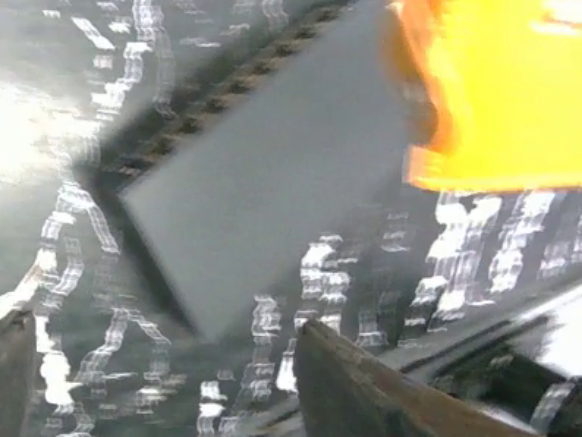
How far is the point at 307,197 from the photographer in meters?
0.322

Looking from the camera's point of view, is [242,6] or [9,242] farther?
[242,6]

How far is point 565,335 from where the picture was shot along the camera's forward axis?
748 millimetres

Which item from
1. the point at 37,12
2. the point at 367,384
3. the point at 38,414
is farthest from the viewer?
the point at 38,414

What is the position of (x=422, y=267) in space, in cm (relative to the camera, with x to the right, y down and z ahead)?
(9.3, 3.6, 48.5)

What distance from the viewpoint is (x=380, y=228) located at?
0.427m

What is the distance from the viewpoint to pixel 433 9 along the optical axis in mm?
145

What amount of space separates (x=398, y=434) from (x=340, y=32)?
0.797 feet

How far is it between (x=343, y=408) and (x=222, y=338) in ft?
0.821

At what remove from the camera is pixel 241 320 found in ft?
1.179

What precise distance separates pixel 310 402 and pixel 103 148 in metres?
0.164

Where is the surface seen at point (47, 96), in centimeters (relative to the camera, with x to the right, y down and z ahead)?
(-9.3, -4.7, 23.3)

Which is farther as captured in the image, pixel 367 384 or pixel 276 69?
pixel 276 69

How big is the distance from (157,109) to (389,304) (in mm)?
259

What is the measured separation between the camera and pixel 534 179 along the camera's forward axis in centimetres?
18.0

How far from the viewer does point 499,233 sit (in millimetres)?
551

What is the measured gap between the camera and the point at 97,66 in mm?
244

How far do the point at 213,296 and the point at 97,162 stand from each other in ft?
0.279

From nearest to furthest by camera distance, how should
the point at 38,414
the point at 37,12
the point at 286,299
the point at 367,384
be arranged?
the point at 367,384 < the point at 37,12 < the point at 38,414 < the point at 286,299

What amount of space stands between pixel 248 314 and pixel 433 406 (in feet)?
0.896

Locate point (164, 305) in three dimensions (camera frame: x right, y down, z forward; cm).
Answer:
(-6.4, 4.4, 31.4)

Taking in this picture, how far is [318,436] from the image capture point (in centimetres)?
12.6

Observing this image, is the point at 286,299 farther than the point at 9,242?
Yes
